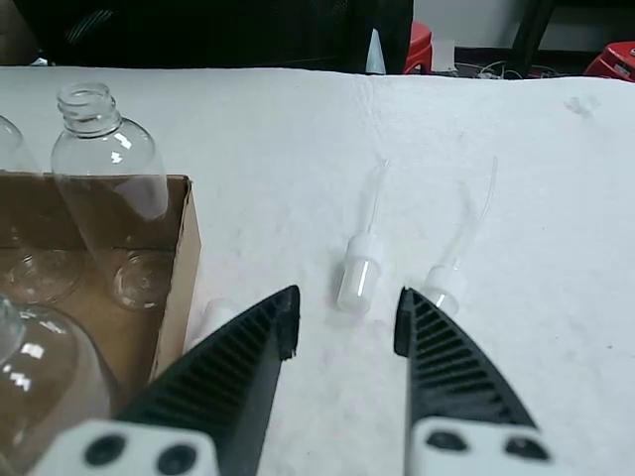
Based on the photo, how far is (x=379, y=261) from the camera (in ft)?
0.84

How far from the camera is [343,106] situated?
0.41 m

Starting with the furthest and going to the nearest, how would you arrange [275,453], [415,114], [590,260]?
[415,114]
[590,260]
[275,453]

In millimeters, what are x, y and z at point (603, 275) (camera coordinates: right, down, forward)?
(175, 27, 272)

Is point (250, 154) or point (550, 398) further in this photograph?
point (250, 154)

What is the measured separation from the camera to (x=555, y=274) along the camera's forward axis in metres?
0.27

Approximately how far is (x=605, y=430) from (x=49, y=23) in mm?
627

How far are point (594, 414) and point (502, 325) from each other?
0.06 metres

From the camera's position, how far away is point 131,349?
0.23 m

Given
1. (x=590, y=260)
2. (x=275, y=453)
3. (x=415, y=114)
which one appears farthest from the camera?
(x=415, y=114)

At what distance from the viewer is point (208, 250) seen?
27.8 centimetres

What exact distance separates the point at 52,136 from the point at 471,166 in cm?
33.6

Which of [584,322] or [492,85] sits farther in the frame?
[492,85]

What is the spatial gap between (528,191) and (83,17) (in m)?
0.49

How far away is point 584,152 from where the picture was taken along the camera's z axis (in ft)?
1.22

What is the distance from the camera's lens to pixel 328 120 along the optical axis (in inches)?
15.33

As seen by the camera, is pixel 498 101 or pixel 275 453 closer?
pixel 275 453

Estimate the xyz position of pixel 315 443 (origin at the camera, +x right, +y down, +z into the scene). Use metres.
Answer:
(0.001, 0.094, 0.199)

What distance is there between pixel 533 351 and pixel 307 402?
4.74 inches

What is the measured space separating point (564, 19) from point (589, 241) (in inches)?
60.64

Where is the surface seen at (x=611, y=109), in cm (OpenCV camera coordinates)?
(27.8, -11.3, 41.9)

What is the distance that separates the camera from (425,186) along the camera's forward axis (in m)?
0.33

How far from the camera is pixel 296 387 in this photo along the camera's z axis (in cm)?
21.7
